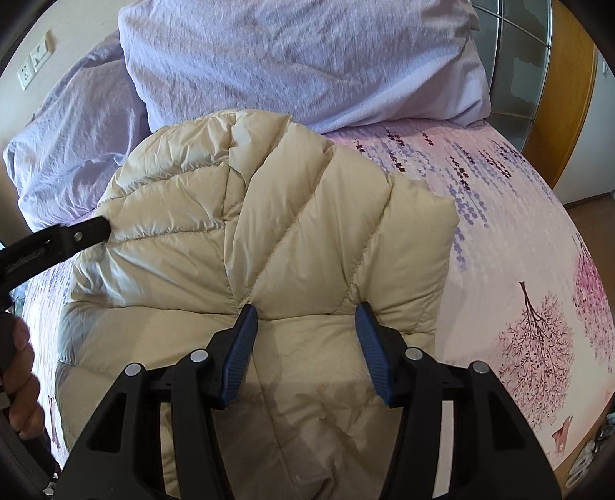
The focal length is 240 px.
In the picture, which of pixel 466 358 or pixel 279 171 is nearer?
pixel 279 171

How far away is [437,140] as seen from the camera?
0.993 ft

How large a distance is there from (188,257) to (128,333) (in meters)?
0.061

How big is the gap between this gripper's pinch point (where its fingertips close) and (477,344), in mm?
150

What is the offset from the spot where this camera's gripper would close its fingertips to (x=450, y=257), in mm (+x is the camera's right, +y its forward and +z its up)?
(137, 68, 29)

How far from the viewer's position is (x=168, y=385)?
2.37 inches

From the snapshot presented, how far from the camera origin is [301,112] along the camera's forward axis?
293 mm

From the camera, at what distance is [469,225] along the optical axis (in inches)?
8.38

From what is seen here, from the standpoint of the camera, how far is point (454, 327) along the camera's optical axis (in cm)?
16.2

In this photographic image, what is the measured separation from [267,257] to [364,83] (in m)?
0.297

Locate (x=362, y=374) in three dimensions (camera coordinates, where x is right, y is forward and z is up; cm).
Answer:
(2.6, 9.6, -5.7)

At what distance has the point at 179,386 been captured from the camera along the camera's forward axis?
5.6 centimetres

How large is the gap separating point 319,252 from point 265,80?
27.0 centimetres

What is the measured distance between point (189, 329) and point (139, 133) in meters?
0.395

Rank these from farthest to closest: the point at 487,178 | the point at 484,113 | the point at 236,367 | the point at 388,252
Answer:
the point at 484,113
the point at 487,178
the point at 388,252
the point at 236,367

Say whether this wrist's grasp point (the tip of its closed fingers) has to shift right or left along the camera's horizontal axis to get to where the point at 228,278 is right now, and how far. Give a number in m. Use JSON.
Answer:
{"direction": "left", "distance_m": 0.042}

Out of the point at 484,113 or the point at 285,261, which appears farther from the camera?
the point at 484,113

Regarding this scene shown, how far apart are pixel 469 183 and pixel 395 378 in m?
0.287

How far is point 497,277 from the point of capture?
0.576 ft

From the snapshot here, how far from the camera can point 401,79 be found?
0.845ft

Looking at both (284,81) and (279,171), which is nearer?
(279,171)

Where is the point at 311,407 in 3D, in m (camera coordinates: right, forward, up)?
(0.002, 0.088, -0.069)

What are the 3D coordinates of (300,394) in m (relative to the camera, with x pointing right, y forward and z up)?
(-0.003, 0.092, -0.065)

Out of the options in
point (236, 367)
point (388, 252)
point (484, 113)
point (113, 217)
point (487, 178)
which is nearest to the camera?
point (236, 367)

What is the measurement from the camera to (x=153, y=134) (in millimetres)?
151

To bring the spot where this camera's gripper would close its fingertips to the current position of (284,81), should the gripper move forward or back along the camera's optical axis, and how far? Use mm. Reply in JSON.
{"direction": "forward", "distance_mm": 125}

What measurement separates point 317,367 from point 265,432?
4.0 cm
